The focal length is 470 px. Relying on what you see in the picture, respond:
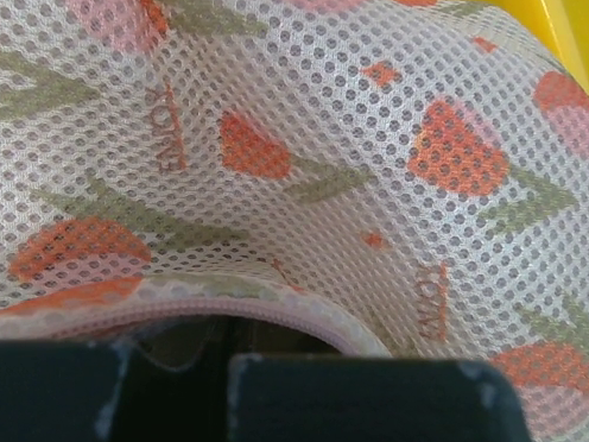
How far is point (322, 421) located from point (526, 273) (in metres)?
0.119

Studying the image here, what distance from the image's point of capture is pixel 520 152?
0.440 ft

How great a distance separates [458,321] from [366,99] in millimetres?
65

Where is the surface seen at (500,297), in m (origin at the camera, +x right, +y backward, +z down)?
(0.056, -0.130, 0.021)

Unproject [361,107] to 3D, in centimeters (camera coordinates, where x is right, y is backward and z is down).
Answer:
(1.7, -12.0, -2.9)

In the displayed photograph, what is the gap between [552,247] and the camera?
0.136 metres

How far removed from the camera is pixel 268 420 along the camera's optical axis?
0.101ft

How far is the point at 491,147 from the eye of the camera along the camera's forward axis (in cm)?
13.1

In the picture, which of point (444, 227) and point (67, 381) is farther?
point (444, 227)

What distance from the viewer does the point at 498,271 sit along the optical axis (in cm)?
13.0

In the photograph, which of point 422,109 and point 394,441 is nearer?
point 394,441

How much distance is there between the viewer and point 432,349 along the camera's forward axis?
13.0cm

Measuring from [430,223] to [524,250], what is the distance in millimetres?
29

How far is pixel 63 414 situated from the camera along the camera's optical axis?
0.099 ft

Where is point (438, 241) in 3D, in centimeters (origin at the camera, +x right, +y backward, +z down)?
(3.8, -12.7, 0.5)

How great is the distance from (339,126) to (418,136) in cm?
2.2

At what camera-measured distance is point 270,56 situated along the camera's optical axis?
0.115 m

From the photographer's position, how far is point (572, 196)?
0.140 metres

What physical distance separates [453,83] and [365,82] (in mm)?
26
